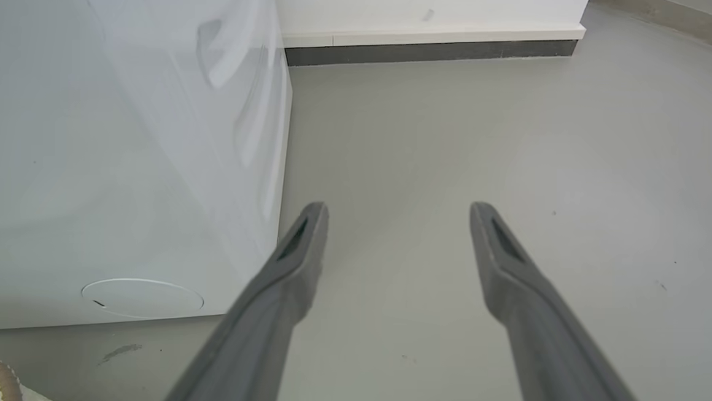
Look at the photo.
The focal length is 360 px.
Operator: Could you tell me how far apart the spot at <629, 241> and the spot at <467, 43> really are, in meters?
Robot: roughly 0.540 meters
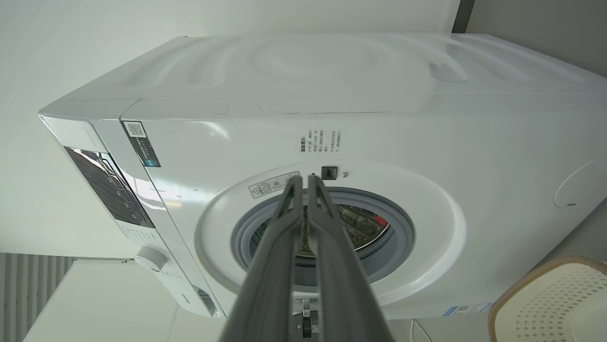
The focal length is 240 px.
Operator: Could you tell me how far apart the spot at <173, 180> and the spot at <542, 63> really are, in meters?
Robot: roughly 0.683 meters
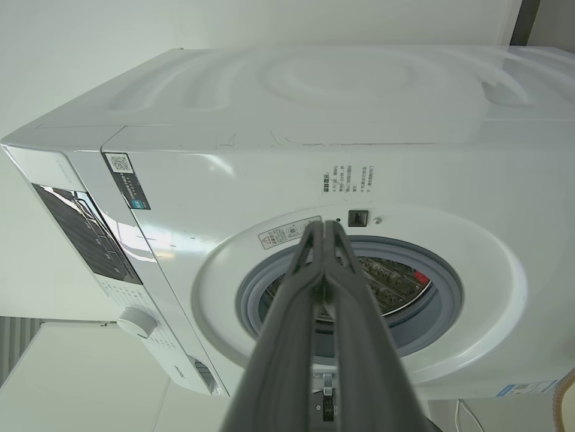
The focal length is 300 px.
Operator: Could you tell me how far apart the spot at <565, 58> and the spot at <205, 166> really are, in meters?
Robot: roughly 0.715 meters
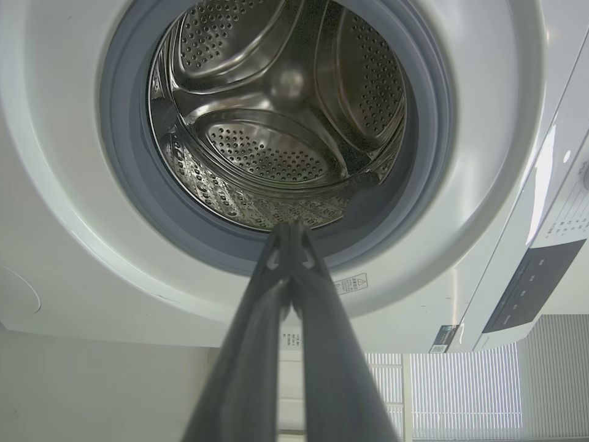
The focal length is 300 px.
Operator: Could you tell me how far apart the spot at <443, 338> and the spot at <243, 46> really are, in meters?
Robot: roughly 0.621 meters
